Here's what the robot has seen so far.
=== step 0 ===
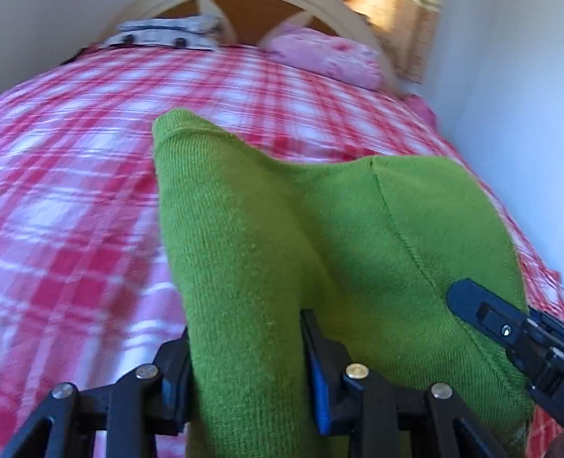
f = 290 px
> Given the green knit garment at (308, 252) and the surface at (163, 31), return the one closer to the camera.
The green knit garment at (308, 252).
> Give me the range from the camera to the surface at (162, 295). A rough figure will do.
0.21 m.
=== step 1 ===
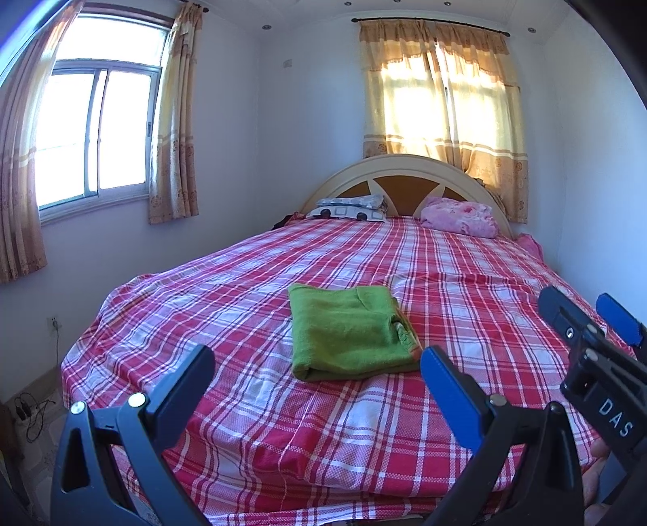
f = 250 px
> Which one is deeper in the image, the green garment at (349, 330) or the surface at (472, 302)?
The surface at (472, 302).
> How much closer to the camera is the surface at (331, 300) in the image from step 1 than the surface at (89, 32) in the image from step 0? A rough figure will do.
0.73 m.
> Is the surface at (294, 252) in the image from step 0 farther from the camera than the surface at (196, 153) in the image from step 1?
No.
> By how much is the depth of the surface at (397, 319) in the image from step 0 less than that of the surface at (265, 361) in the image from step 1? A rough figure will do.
0.24 m.
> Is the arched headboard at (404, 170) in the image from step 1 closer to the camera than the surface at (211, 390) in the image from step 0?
No.
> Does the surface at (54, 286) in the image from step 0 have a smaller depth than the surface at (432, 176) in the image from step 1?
Yes.
